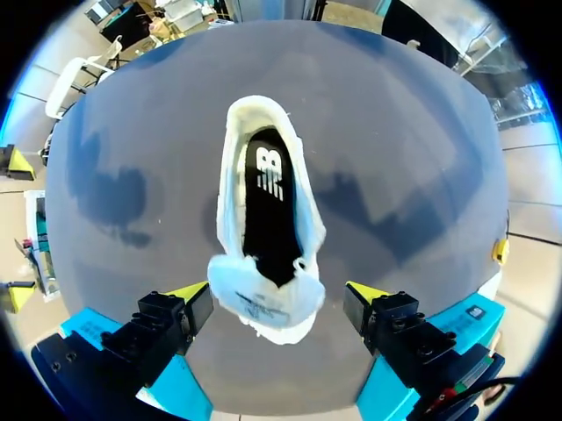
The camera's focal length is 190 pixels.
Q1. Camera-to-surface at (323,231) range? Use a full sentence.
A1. The surface at (323,231) lies at roughly 14.3 cm from the camera.

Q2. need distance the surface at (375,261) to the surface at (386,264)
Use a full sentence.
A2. The distance of the surface at (375,261) from the surface at (386,264) is about 2.4 cm.

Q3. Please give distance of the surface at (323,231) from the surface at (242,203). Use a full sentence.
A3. The straight-line distance between the surface at (323,231) and the surface at (242,203) is 10.3 cm.

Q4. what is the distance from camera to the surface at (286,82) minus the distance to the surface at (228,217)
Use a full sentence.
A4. The distance from the camera to the surface at (286,82) minus the distance to the surface at (228,217) comes out to 7.6 cm.

